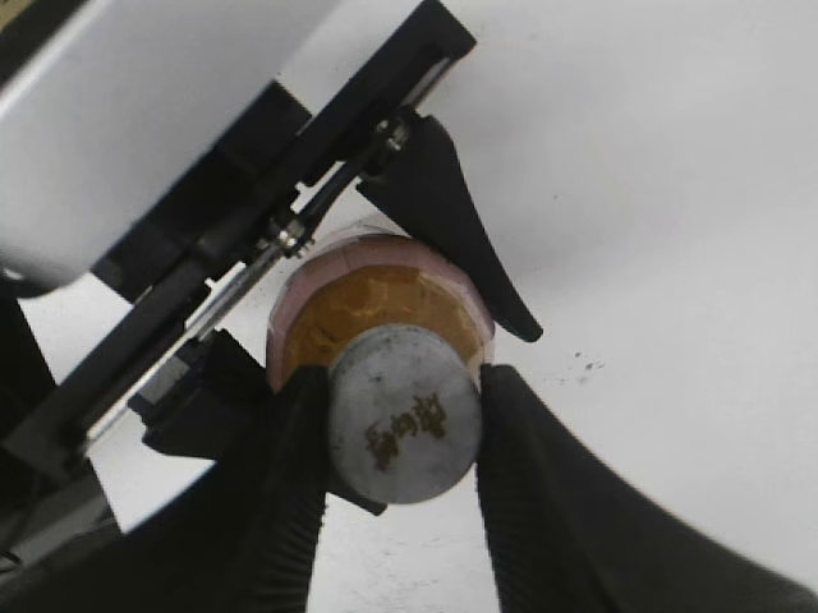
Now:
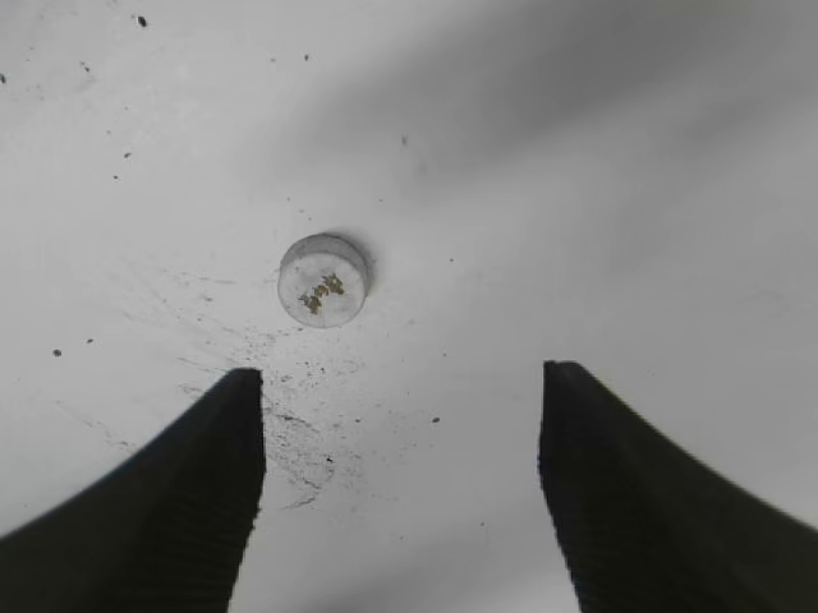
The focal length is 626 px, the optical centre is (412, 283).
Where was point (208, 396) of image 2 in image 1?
on the gripper
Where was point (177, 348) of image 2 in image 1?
[360, 584]
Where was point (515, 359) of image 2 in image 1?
out of view
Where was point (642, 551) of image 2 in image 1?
on the gripper
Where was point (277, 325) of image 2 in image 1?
[427, 576]
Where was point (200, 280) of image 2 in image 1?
[390, 540]
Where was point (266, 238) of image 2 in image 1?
[437, 519]
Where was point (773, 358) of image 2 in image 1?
out of view
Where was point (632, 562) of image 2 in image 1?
on the gripper
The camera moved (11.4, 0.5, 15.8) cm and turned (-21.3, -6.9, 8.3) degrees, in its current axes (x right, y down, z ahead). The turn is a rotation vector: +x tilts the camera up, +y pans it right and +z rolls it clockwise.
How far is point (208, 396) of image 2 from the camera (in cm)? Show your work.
Same point in image 1: it moves with the camera, so can't triangulate
Estimated depth ≈ 10.3 cm
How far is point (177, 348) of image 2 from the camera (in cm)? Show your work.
Same point in image 1: (360, 584)
Lens distortion: small
Corrected for the turn = (360, 584) rotated by (21.3, 6.9, -8.3) degrees = (461, 330)
Parallax in x = 461 - 177 = 284 px
Pixels from centre = 461 - 412 = 49 px
Depth = (focal length × move right - pixels from centre × move ahead) / parallax = (626 × 11.4 - 49 × 15.8) / 284 = (7136.4 - 774.2) / 284 = 6362.2 / 284 = 22.4 cm
